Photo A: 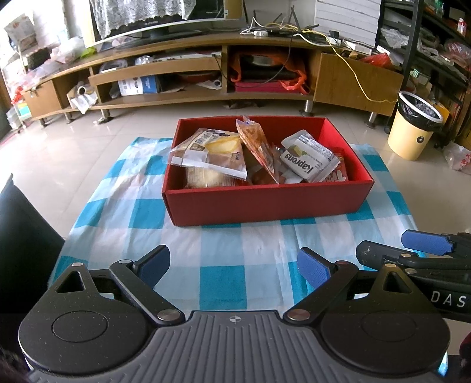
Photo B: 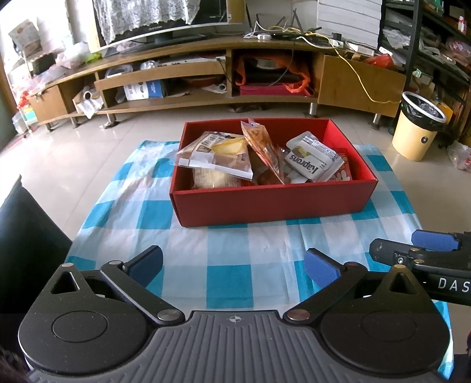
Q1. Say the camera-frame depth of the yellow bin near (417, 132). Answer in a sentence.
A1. The distance from the camera to the yellow bin near (417, 132) is 697 mm.

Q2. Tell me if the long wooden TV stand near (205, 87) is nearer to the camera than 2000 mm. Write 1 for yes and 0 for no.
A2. 1

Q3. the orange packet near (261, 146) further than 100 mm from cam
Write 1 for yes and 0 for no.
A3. 1

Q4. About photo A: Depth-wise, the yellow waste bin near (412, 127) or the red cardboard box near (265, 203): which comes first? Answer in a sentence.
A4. In the comparison between the yellow waste bin near (412, 127) and the red cardboard box near (265, 203), the closer to the camera is the red cardboard box.

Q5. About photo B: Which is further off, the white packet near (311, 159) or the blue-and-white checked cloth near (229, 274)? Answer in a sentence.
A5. Out of the white packet near (311, 159) and the blue-and-white checked cloth near (229, 274), the one further from the camera is the white packet.

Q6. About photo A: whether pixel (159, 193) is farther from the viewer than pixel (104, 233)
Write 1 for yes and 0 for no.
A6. 1

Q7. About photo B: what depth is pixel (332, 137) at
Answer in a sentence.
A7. Relative to the camera, pixel (332, 137) sits at a depth of 376 mm.

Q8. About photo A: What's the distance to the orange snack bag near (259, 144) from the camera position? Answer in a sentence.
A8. Seen from the camera, the orange snack bag near (259, 144) lies at a depth of 256 mm.

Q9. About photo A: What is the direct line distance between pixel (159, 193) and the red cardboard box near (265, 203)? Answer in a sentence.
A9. The distance separating pixel (159, 193) and the red cardboard box near (265, 203) is roughly 172 mm.

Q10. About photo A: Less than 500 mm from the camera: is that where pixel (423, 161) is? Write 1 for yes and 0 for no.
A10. 0

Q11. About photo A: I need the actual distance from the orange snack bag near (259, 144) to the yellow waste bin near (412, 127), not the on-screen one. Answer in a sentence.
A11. The actual distance between the orange snack bag near (259, 144) and the yellow waste bin near (412, 127) is close to 909 mm.

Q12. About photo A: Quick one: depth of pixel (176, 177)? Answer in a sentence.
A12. The scene depth at pixel (176, 177) is 287 mm.

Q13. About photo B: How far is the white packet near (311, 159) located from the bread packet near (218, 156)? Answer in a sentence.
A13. Going straight from the white packet near (311, 159) to the bread packet near (218, 156) covers 136 mm.

